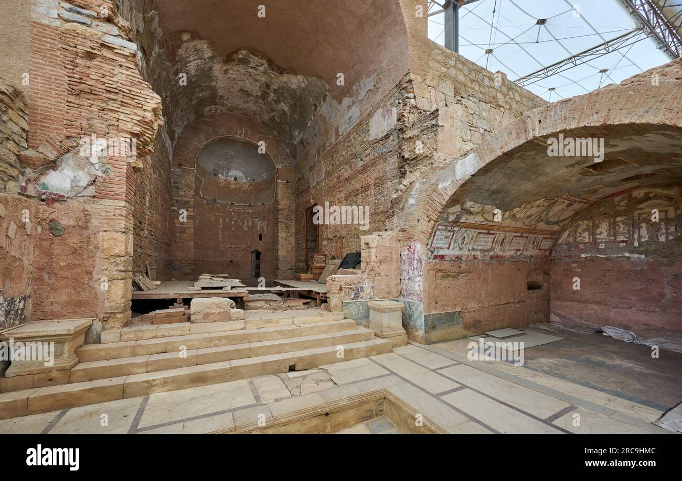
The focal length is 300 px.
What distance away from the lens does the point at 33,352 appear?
10.8 feet

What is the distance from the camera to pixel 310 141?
467 inches

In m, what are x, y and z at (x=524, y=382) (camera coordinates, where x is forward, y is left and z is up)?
(4.10, -2.54, -1.96)

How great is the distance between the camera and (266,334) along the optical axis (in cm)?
476

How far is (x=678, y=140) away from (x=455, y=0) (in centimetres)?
1012

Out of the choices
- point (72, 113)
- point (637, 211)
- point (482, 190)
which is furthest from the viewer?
point (637, 211)

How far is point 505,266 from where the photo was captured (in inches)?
277

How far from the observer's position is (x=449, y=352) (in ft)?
17.4

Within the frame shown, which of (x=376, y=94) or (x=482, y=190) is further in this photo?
(x=376, y=94)

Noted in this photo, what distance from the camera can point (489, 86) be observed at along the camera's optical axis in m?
8.51

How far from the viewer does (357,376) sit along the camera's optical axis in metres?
4.17

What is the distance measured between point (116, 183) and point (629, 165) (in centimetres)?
803

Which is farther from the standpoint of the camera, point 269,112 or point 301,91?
point 269,112

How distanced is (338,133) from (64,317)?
8336 millimetres

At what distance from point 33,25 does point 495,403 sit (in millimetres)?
7397

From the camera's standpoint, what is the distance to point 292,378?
13.5 feet

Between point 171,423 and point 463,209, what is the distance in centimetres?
544

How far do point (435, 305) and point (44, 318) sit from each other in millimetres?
6038

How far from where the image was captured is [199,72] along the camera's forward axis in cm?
964

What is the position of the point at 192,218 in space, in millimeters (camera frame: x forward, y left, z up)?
(11906, 5958, 872)

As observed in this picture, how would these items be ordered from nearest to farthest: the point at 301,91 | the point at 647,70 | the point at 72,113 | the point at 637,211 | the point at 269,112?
the point at 647,70 < the point at 72,113 < the point at 637,211 < the point at 301,91 < the point at 269,112

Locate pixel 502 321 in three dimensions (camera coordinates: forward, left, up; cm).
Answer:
(700, -381, -191)

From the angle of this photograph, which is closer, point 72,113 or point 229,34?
point 72,113
